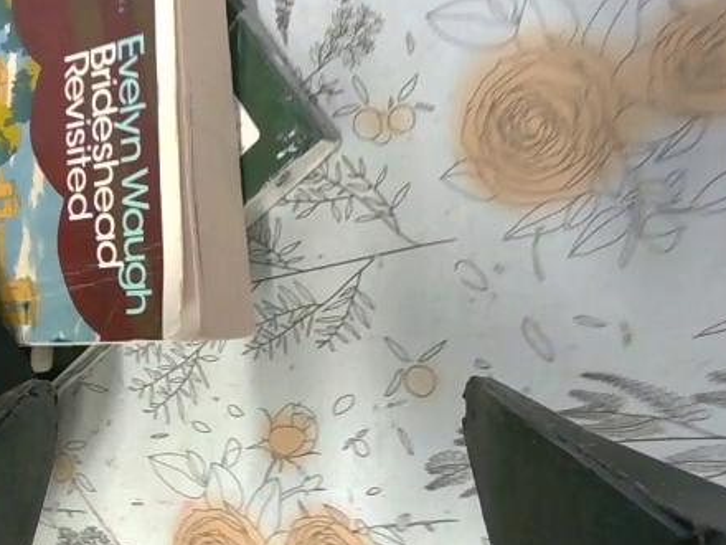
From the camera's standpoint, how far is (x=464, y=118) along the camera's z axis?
20.6 centimetres

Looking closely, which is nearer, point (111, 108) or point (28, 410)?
point (28, 410)

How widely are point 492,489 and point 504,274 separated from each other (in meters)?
0.080

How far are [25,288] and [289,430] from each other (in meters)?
0.094

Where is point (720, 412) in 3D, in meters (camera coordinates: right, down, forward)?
(0.085, 0.034, 0.182)

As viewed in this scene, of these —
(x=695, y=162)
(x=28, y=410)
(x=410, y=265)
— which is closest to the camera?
(x=28, y=410)

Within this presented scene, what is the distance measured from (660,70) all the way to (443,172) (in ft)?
0.190

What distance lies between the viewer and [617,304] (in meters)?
0.191

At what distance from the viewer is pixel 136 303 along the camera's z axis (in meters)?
0.189

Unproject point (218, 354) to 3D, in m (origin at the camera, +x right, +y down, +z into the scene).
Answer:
(-0.049, 0.028, 0.236)

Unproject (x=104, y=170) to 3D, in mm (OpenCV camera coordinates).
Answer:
(-73, -29, 194)

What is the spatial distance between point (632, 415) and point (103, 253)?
0.147 metres

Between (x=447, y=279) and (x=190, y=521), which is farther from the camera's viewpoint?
(x=190, y=521)

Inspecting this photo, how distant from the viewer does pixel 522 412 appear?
0.123 metres

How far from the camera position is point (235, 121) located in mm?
216

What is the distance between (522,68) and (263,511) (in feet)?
0.508

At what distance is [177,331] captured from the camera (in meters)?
0.182

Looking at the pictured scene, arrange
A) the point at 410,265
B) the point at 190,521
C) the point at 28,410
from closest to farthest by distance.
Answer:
the point at 28,410 → the point at 410,265 → the point at 190,521

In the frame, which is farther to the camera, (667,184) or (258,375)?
(258,375)

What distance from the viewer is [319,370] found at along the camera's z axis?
222 millimetres

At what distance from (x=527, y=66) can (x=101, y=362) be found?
17.5 cm

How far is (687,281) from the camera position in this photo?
0.609 feet

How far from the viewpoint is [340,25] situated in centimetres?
22.1
